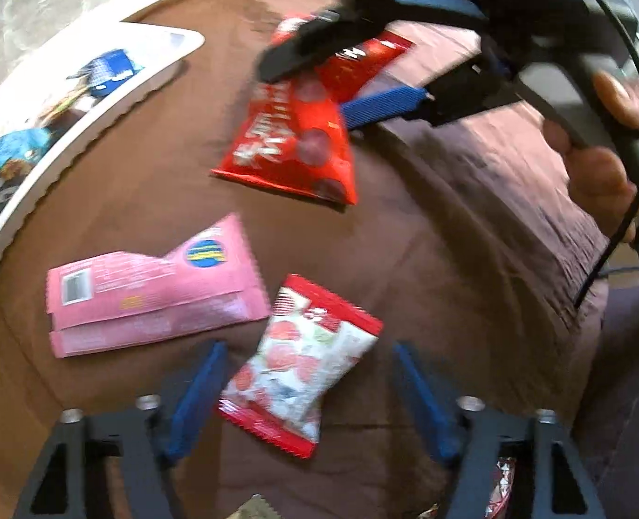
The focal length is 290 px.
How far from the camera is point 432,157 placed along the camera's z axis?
17.0 centimetres

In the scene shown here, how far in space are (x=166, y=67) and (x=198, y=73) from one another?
0.097 ft

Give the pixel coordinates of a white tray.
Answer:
[85,126]

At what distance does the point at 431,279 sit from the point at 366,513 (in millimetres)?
126

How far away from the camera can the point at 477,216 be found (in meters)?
0.158

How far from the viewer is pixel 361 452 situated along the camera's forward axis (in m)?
0.111

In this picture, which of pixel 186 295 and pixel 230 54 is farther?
pixel 230 54

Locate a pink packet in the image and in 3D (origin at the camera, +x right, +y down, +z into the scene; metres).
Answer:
(155, 284), at (-0.074, 0.011, 0.115)

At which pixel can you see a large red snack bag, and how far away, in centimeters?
[299, 145], 12.6 centimeters

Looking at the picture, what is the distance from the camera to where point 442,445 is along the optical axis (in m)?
0.059

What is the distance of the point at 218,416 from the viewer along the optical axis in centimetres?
10.9

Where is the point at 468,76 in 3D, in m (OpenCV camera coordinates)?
(0.075, -0.093, 0.109)

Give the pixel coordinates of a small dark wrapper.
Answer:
[425, 517]

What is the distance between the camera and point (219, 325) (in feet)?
0.404

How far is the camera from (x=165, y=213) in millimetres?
140

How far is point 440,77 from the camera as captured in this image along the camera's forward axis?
12.1cm

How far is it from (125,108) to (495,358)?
0.975 feet

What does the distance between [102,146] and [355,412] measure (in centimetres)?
23.2

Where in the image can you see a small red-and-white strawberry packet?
[304,368]

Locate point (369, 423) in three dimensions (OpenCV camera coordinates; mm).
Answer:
(24, 75, 116)

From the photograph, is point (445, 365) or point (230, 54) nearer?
point (445, 365)
